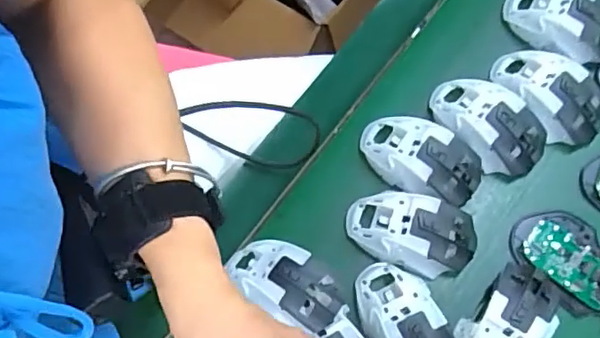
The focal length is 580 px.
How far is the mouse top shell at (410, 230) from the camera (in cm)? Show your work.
Opposite edges: (349, 208), (472, 258)
Real span ≈ 12.1 cm
Span in the image = sqrt((472 - 349)^2 + (258 - 208)^2) = 133 px
Depth = focal length * real span / span in the image = 580 * 12.1 / 133 = 52.8 cm
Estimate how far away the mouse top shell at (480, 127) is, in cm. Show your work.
Opposite edges: (443, 83), (528, 173)
Real span ≈ 11.8 cm
Span in the image = sqrt((528 - 443)^2 + (173 - 83)^2) = 124 px
Depth = focal length * real span / span in the image = 580 * 11.8 / 124 = 55.2 cm
